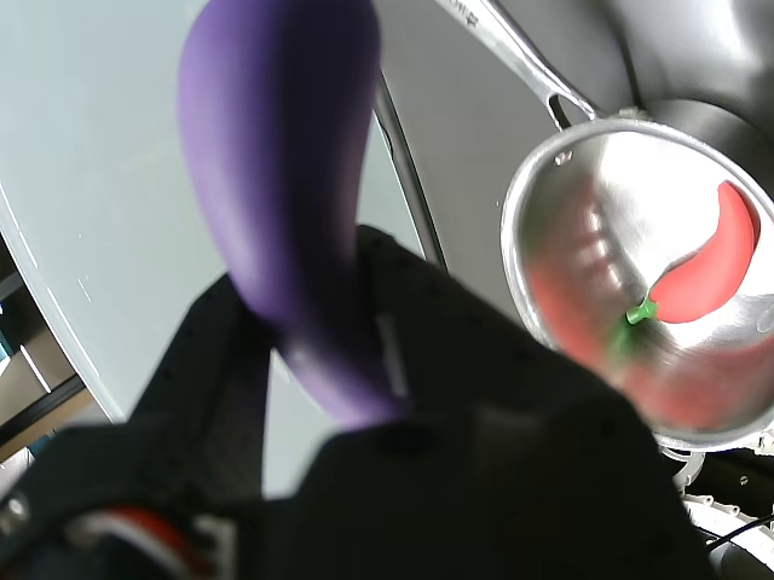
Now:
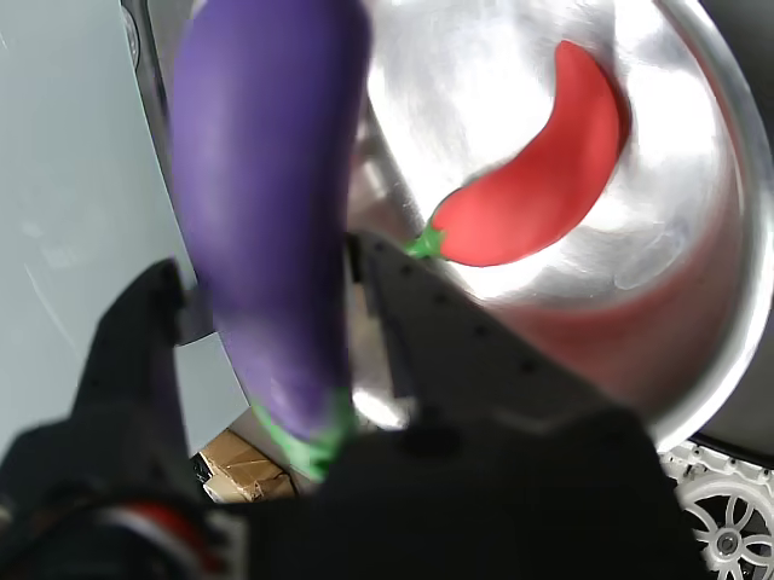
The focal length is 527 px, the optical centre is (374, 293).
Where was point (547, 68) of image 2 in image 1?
[715, 198]
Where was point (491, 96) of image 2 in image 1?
[682, 213]
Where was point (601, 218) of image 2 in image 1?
[747, 289]
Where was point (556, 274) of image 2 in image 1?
[723, 325]
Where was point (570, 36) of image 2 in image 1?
[724, 175]
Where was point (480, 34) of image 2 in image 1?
[673, 174]
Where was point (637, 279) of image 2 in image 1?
[769, 325]
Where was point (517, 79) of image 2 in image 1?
[696, 203]
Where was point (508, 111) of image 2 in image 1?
[692, 223]
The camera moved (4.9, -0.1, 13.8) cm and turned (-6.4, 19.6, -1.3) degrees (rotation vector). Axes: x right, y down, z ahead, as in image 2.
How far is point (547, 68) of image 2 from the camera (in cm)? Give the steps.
Match in image 1: (715, 198)
Lens distortion: too large to triangulate
Estimated depth ≈ 18.9 cm
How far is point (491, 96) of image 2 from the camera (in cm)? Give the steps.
Match in image 1: (682, 213)
Lens distortion: too large to triangulate
Estimated depth ≈ 21.2 cm
